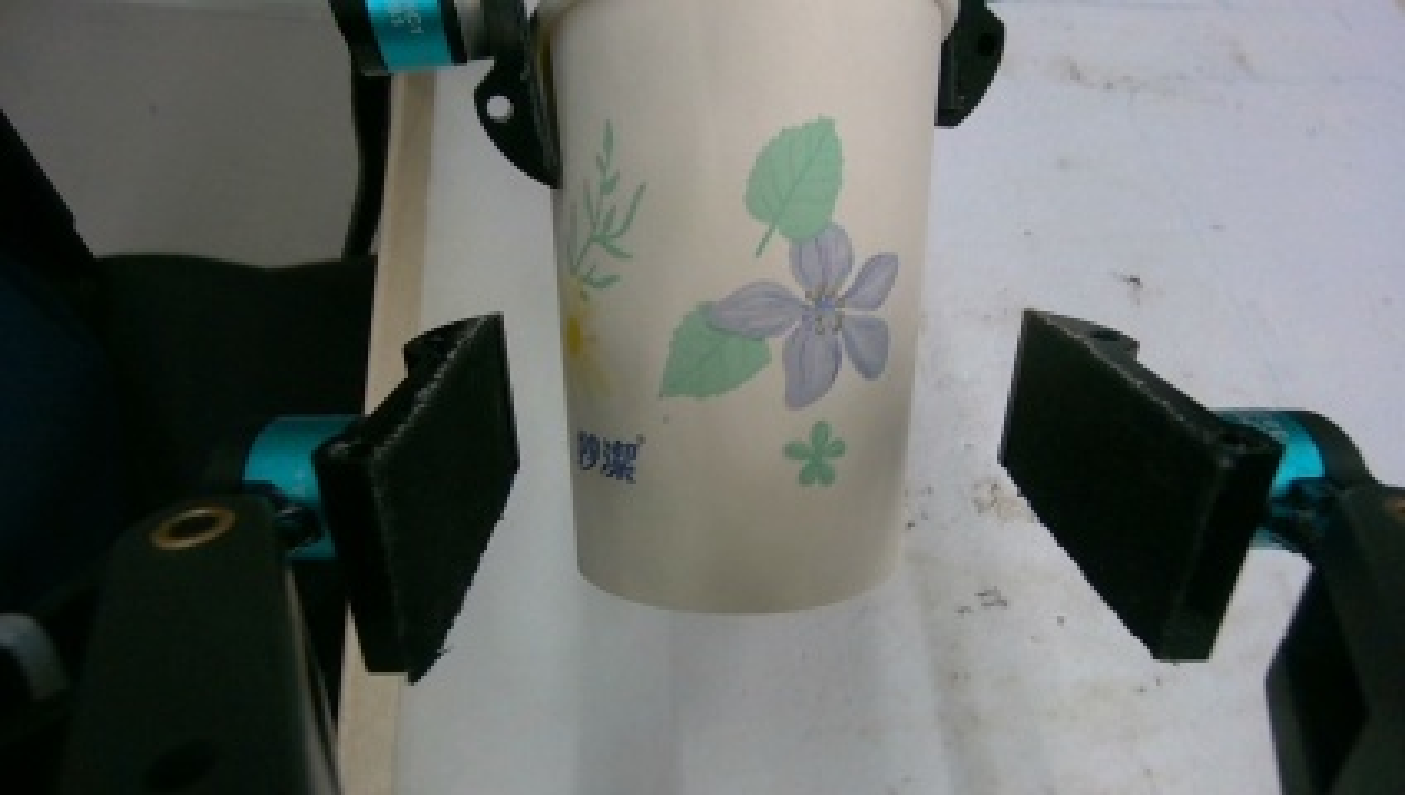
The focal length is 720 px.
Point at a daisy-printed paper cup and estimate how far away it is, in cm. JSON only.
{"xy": [747, 107], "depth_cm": 7.6}
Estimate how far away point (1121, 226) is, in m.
0.29
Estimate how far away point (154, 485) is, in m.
0.29
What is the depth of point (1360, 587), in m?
0.06
